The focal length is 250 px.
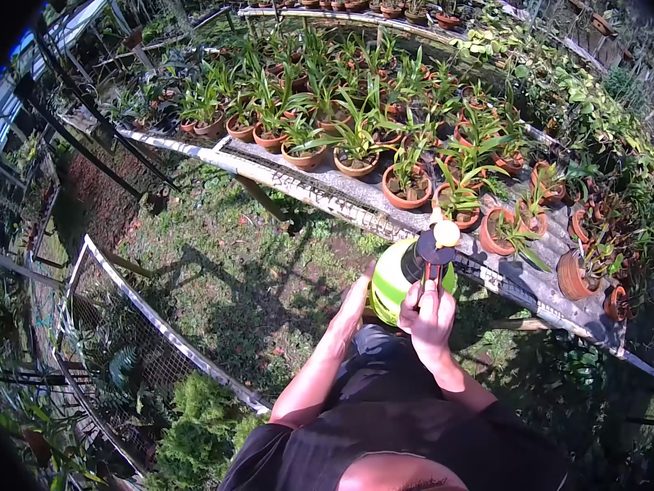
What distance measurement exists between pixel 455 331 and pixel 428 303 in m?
1.260

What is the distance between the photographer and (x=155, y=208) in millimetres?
1616

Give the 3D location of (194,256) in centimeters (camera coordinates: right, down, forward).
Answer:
(-91.1, 7.1, 155.4)

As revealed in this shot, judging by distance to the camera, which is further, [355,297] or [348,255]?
[348,255]

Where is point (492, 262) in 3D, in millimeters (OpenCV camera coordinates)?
(524, 51, 674)

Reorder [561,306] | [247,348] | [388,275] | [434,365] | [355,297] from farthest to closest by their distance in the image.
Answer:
1. [247,348]
2. [561,306]
3. [355,297]
4. [388,275]
5. [434,365]

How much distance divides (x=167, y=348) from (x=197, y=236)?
92.1 cm

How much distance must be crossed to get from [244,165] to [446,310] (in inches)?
32.55

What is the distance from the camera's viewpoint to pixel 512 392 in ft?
3.441

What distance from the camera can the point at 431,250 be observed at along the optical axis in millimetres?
296

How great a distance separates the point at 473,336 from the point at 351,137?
1307 mm

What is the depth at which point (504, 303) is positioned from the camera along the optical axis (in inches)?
49.33

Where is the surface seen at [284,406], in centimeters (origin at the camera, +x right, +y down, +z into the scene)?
(-8.2, 29.1, 38.7)

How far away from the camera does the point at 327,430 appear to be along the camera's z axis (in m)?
0.248

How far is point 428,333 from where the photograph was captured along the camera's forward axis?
0.891 feet

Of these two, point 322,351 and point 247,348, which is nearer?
point 322,351

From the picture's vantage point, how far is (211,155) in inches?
35.83

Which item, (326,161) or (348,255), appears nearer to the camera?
(326,161)

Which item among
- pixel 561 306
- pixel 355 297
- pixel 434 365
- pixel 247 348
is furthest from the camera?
pixel 247 348

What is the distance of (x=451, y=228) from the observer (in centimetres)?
26.2

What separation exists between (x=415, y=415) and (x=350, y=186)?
0.691 metres

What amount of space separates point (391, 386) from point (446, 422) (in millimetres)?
146

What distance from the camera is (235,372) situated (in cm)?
127.9
